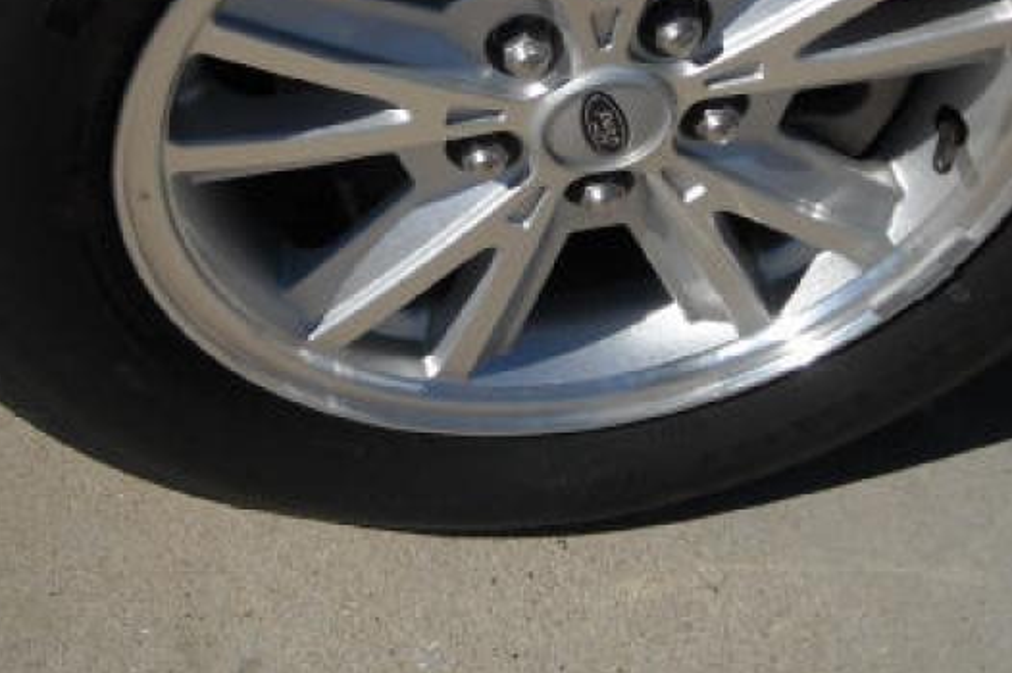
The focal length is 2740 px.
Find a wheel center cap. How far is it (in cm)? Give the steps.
Position in the image: (607, 118)
Edge pixels: (543, 139), (668, 100)
Apparent span = sqrt((668 - 543)^2 + (139 - 100)^2) = 131 px
Real span: about 6.1 cm
Depth = focal length * real span / apparent span = 2740 * 6.1 / 131 = 127.6 cm
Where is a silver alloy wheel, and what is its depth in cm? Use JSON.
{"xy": [610, 143], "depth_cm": 128.5}
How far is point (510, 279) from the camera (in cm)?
132.7
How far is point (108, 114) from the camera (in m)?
1.18
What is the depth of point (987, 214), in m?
1.32
